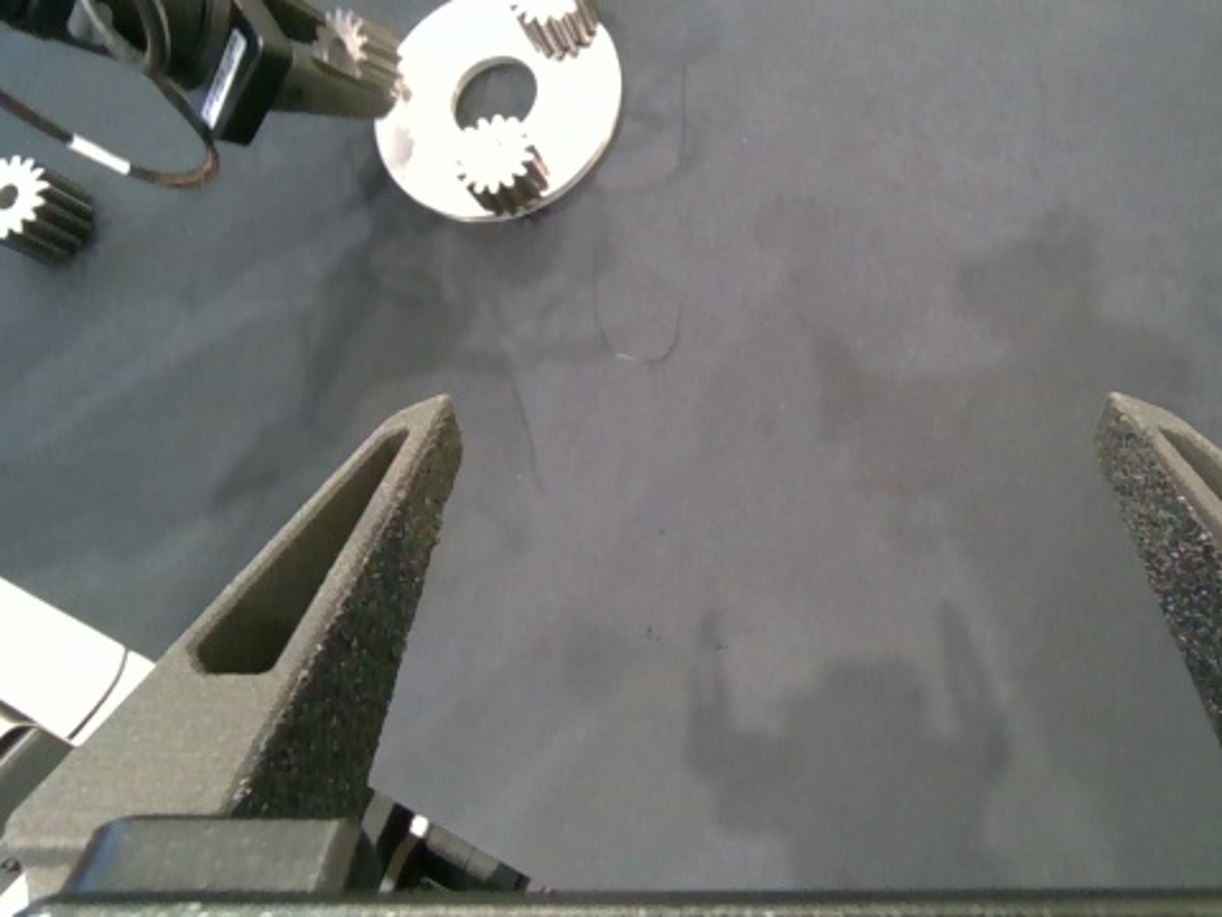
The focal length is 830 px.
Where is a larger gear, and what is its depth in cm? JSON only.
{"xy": [16, 202], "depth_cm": 45.2}
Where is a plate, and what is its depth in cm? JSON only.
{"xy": [574, 103], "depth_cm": 42.3}
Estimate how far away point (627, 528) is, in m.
0.39
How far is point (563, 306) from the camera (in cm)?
41.2
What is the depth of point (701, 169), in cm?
41.4
